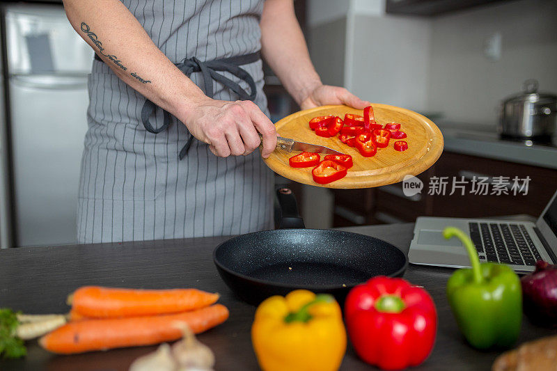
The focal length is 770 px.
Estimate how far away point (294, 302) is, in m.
0.76
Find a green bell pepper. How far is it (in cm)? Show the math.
Pixel: (484, 299)
Edge pixels: (457, 228), (503, 346)
Size in pixels = sqrt((503 - 457)^2 + (346 - 228)^2) = 127 px
Physical size: about 13.0 cm
Depth = focal length * physical size / size in pixels = 770 * 13.0 / 127 = 78.8 cm
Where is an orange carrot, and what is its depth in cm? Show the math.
Pixel: (129, 330)
Edge pixels: (40, 343), (227, 317)
Size in pixels = sqrt((227 - 40)^2 + (343 - 317)^2) = 189 px
Physical size: about 19.4 cm
Depth = focal length * physical size / size in pixels = 770 * 19.4 / 189 = 79.0 cm
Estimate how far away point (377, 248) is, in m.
1.00
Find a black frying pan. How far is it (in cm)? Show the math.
Pixel: (302, 259)
Edge pixels: (214, 260), (406, 257)
Size in pixels = sqrt((406 - 214)^2 + (260 - 257)^2) = 192 px
Physical size: about 25.0 cm
Depth = focal length * physical size / size in pixels = 770 * 25.0 / 192 = 100.3 cm
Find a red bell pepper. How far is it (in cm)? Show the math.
Pixel: (390, 322)
Edge pixels: (353, 288), (427, 356)
Size in pixels = sqrt((427 - 353)^2 + (356 - 288)^2) = 100 px
Physical size: about 9.9 cm
Depth = focal length * physical size / size in pixels = 770 * 9.9 / 100 = 76.2 cm
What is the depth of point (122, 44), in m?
1.16
